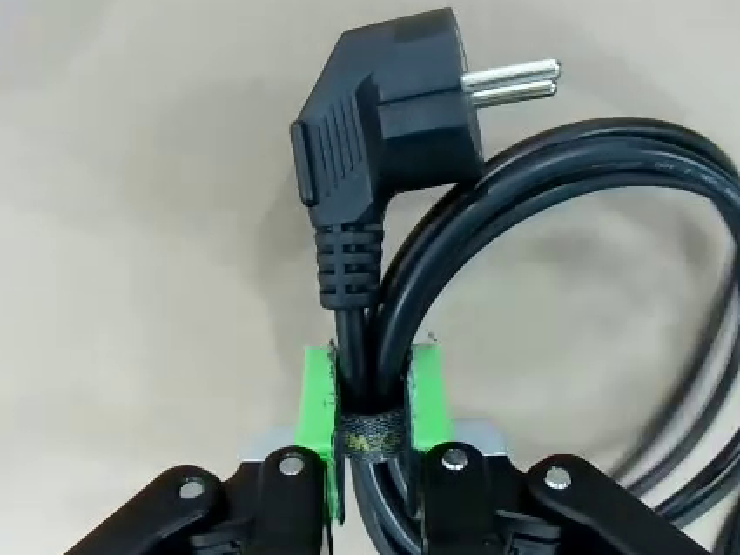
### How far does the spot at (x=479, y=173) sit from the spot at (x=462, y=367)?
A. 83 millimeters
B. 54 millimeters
A

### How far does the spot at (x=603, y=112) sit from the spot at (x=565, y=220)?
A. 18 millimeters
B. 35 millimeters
B

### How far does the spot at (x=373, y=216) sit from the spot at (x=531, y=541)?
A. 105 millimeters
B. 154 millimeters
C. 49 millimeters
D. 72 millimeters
D

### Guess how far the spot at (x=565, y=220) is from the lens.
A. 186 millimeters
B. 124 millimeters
A

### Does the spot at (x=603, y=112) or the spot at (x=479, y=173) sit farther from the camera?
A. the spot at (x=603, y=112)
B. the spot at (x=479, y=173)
A

